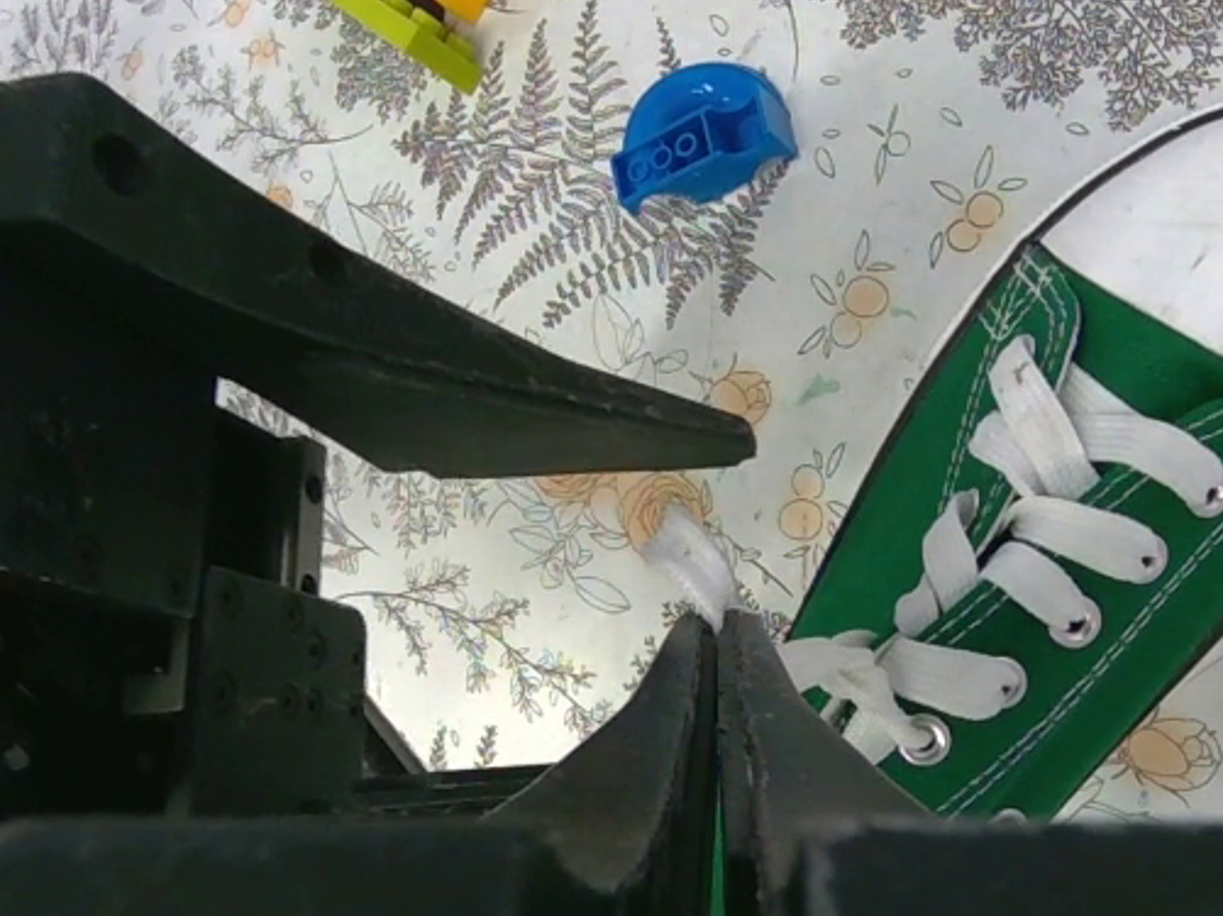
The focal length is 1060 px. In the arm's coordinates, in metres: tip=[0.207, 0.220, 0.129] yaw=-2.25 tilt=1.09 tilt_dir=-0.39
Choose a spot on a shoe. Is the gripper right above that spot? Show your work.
Shoe: pixel (1143, 455)
Spot straight below the gripper: (868, 639)
Error right in the picture: about 0.050 m
Error up in the picture: about 0.032 m
Picture right, in the arm's axes = (cos(yaw), sin(yaw)) = (cos(-2.25), sin(-2.25)) = (-0.628, -0.778)
Picture up, in the arm's axes = (-sin(yaw), cos(yaw)) = (0.778, -0.628)
Move = error right * picture right + error up * picture up = 0.050 * (-0.628, -0.778) + 0.032 * (0.778, -0.628) = (-0.007, -0.059) m
Goal = tip + move = (0.207, 0.220) + (-0.007, -0.059) = (0.200, 0.161) m
Length of the move = sqrt((-0.007)^2 + (-0.059)^2) = 0.059 m
Lined up (within 0.02 m)? 0.059 >= 0.02, so no
